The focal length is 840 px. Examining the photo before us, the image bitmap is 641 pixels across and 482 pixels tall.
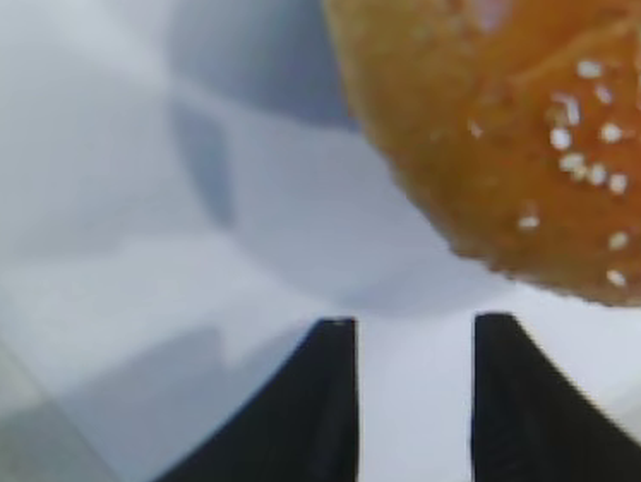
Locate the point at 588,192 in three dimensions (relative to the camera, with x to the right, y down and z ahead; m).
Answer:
(0.030, -0.005, 0.091)

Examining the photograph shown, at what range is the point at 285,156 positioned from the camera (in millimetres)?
156

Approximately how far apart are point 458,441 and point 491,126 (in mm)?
115

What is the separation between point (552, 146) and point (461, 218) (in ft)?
0.06

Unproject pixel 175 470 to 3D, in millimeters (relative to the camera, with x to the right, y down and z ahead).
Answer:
(-13, 21, 80)

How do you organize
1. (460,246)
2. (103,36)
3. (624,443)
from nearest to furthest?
1. (624,443)
2. (460,246)
3. (103,36)

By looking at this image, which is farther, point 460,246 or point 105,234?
point 105,234

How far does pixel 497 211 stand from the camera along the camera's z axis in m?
0.10

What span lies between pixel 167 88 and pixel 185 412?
65mm

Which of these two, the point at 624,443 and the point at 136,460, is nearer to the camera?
the point at 624,443

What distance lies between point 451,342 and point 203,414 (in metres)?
0.05

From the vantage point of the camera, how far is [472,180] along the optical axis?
0.09 meters

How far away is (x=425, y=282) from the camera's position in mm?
171

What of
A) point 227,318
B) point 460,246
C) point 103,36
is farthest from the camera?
point 227,318

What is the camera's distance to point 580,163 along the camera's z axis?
88 millimetres

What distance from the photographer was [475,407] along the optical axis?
116 mm

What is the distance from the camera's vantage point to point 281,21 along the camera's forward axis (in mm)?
147

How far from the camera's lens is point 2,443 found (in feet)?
0.55

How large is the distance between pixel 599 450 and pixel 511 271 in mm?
33

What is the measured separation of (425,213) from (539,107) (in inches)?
1.00

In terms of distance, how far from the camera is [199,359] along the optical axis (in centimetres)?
16.9

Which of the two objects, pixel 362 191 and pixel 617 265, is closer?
pixel 617 265

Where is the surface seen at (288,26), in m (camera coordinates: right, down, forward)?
(-0.006, -0.038, 0.148)
